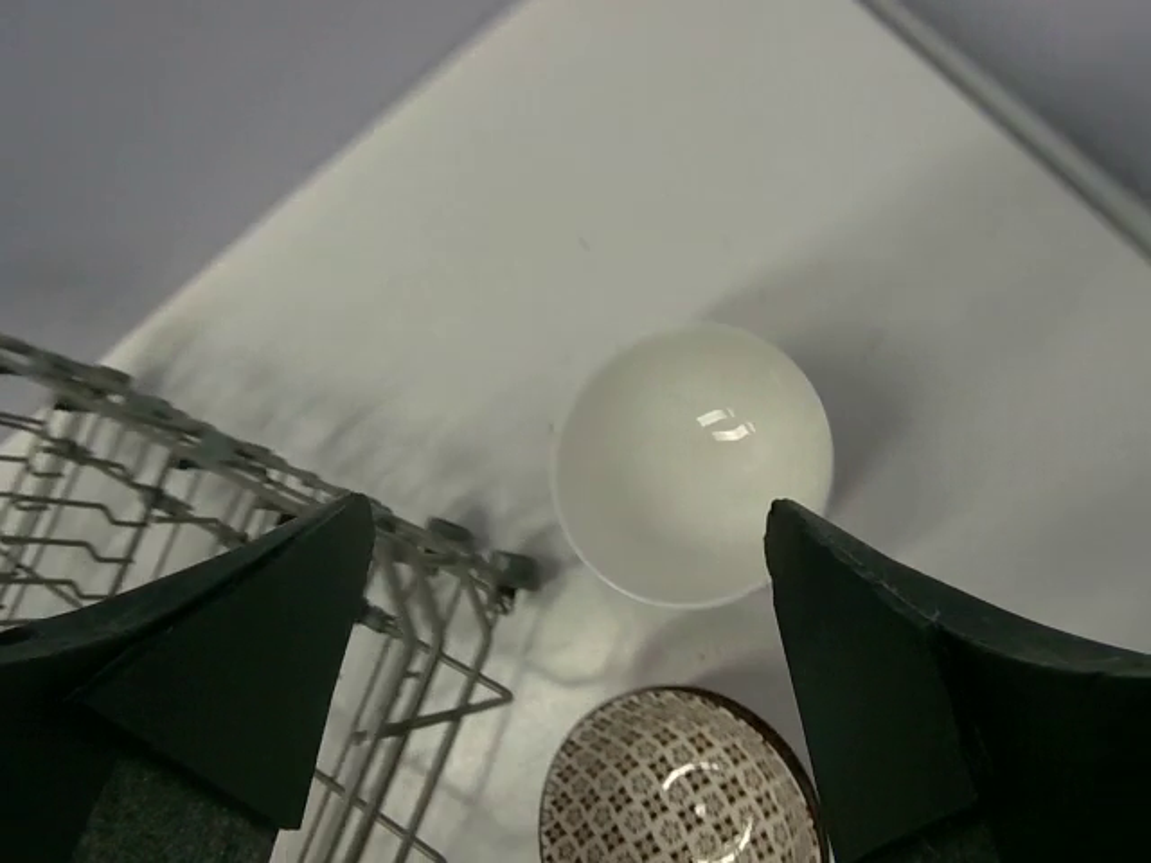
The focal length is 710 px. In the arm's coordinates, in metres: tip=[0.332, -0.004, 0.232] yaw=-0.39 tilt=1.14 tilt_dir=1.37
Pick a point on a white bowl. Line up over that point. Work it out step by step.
White bowl: pixel (702, 427)
Spot straight below the gripper: (738, 556)
Gap right in the image ≈ -0.014 m
Gap up in the image ≈ 0.058 m
Image right, in the arm's axes = (cos(yaw), sin(yaw)) = (cos(-0.39), sin(-0.39)) = (0.925, -0.380)
Image up, in the arm's axes = (-sin(yaw), cos(yaw)) = (0.380, 0.925)
Move = gap right × image right + gap up × image up = -0.014 × (0.925, -0.380) + 0.058 × (0.380, 0.925) = (0.009, 0.059) m
New position = tip + move = (0.332, -0.004) + (0.009, 0.059) = (0.341, 0.055) m
Distance to move = √(0.009² + 0.059²) = 0.060 m
Lined up before the move (within 0.02 m)? 0.060 ≥ 0.02, so no
